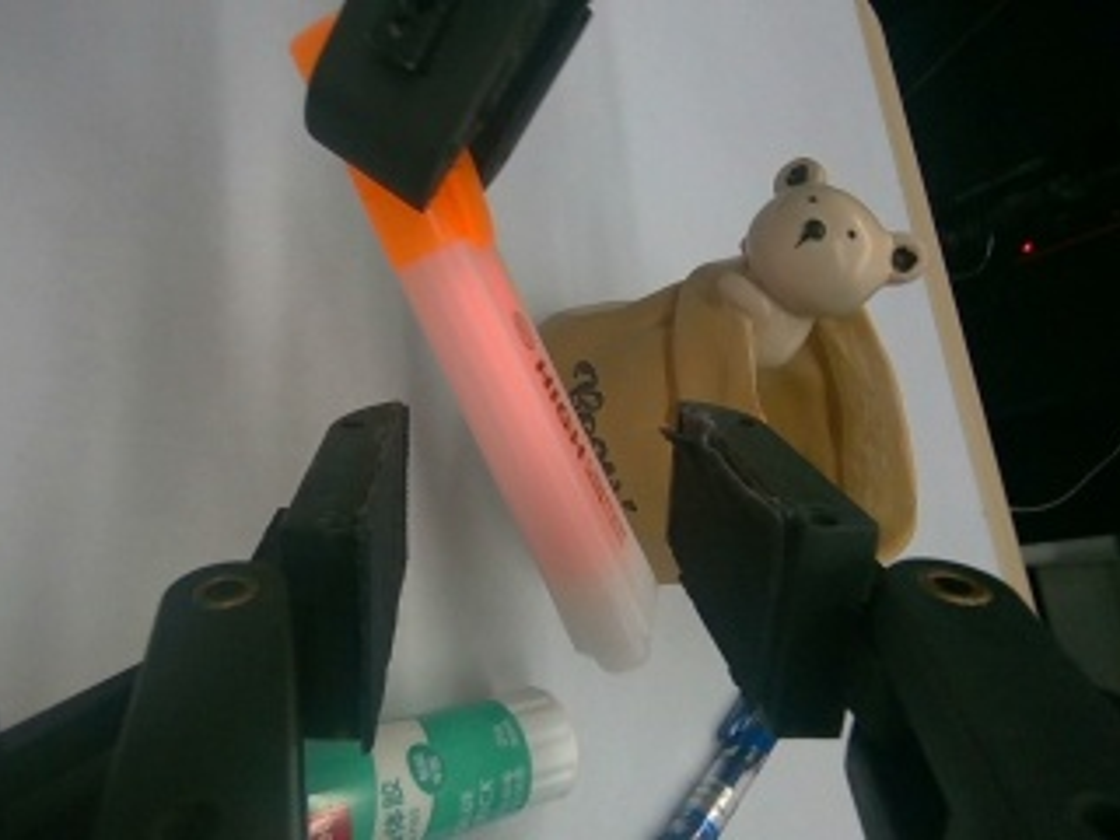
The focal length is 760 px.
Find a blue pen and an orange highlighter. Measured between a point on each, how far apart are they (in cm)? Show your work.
Blue pen: at (747, 743), depth: about 22.7 cm
Orange highlighter: at (439, 239), depth: about 12.2 cm
Difference across the image: about 15.4 cm
Depth difference = 22.7 - 12.2 = 10.5 cm
Distance = sqrt(difference across the image^2 + depth difference^2) = sqrt(15.4^2 + 10.5^2) = 18.6 cm
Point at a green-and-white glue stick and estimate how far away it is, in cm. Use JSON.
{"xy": [470, 761], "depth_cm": 15.1}
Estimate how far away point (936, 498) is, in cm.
36.4
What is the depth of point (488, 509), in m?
0.20
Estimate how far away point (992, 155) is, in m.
1.25
